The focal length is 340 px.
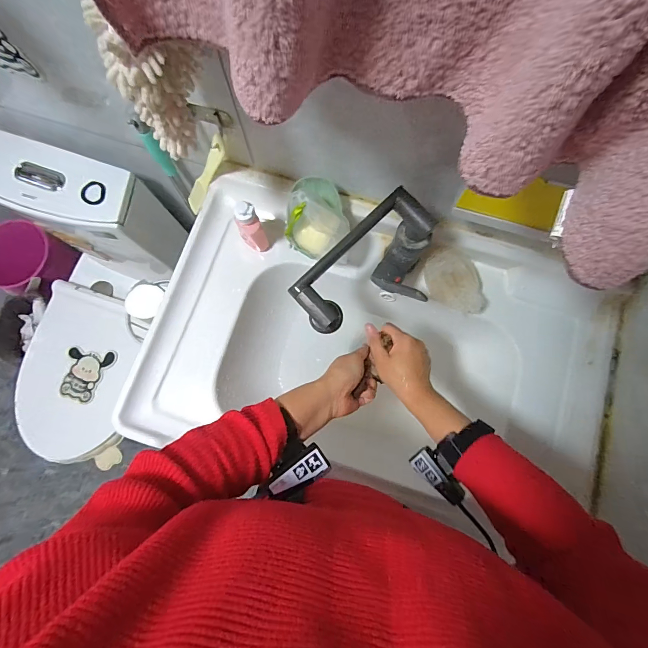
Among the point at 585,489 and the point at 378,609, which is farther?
the point at 585,489

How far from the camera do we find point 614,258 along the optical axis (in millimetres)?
210

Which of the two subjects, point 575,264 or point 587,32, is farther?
point 575,264

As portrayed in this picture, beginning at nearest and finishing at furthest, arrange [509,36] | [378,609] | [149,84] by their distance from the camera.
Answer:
[509,36] → [378,609] → [149,84]

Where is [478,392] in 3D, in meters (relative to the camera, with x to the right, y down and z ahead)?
(0.269, 0.120, 0.595)

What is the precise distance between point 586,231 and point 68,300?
1.18 metres

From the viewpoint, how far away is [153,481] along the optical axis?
0.29 metres

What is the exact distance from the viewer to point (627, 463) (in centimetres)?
46.6

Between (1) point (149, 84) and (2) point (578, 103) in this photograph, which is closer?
(2) point (578, 103)

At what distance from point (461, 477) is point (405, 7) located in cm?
40.1

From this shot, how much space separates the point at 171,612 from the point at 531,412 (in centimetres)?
55.2

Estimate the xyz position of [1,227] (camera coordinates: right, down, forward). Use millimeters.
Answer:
(-1166, -348, 1237)

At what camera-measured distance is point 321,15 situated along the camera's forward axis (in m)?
0.18

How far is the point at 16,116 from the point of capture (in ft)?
2.19

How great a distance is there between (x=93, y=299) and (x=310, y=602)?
3.520 ft

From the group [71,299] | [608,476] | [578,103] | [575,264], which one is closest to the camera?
[578,103]

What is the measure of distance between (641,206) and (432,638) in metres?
0.26

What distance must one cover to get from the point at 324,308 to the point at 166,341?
0.943 ft

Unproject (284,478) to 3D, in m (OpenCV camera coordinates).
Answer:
(-0.041, 0.161, 0.356)

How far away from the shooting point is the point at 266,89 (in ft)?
0.65

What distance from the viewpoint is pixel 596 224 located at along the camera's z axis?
20.9 centimetres

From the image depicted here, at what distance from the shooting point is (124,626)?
16.9 centimetres

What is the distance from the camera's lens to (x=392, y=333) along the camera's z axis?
1.557 ft
